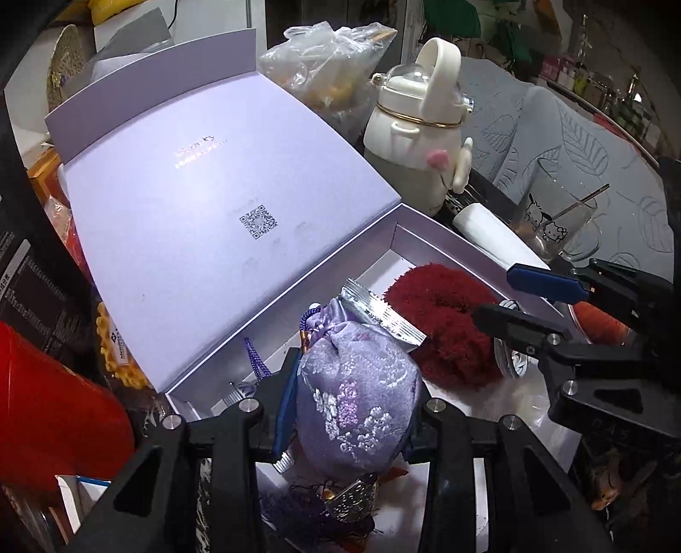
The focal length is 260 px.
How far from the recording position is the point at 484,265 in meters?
0.182

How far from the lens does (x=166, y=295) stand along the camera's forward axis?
125 millimetres

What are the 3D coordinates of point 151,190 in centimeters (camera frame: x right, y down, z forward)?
(-12.8, -6.6, 13.5)

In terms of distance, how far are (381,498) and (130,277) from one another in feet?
0.683

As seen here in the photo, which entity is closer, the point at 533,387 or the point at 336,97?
the point at 533,387

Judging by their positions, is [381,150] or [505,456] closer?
[505,456]

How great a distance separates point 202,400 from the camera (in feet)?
0.451

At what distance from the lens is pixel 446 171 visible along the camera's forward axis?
200 mm

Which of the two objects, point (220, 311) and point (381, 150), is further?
point (381, 150)

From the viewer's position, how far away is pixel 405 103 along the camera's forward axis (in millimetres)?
168

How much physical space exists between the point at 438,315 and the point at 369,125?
181mm

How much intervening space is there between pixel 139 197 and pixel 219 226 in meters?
0.068

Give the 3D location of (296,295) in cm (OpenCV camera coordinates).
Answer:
(-2.6, 0.5, 16.1)

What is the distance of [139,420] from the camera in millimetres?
144

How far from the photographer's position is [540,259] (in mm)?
213

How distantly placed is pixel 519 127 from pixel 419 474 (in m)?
0.528

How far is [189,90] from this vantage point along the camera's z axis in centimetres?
16.5

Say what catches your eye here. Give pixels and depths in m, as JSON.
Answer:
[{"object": "embroidered lilac pouch", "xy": [362, 400], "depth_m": 0.079}]
